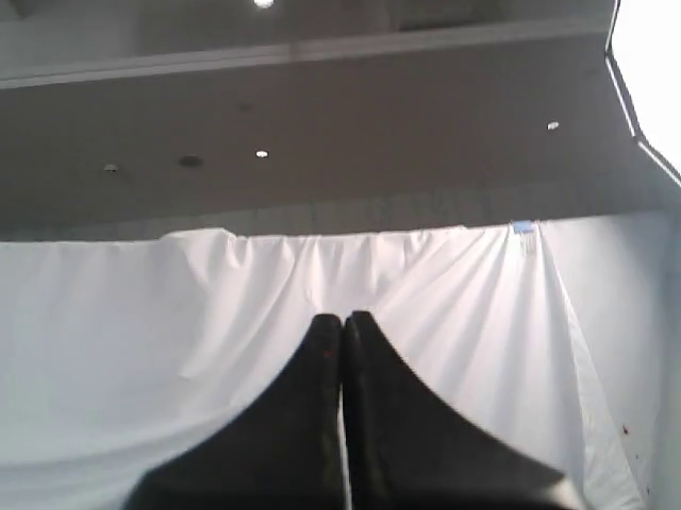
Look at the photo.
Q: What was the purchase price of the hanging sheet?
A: The purchase price of the sheet cannot be determined from the photo.
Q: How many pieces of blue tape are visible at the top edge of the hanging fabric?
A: There is one piece of blue tape visible.
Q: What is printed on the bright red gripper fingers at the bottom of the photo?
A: The gripper fingers are black rather than bright red, and no print is visible on them.
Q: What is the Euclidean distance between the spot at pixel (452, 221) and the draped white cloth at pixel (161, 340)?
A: 6.4 feet
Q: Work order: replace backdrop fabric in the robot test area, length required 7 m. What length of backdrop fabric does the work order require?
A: The work order requires 7 m of backdrop fabric.
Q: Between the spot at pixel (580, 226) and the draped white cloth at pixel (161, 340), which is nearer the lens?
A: the draped white cloth at pixel (161, 340)
